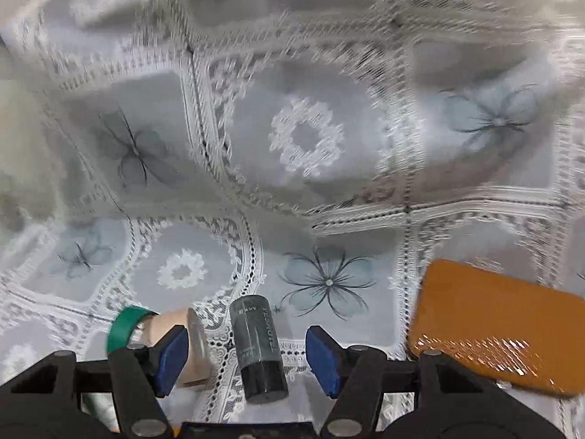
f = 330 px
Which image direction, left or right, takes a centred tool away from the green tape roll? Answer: right
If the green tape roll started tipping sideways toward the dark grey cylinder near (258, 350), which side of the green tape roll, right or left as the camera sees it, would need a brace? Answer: right
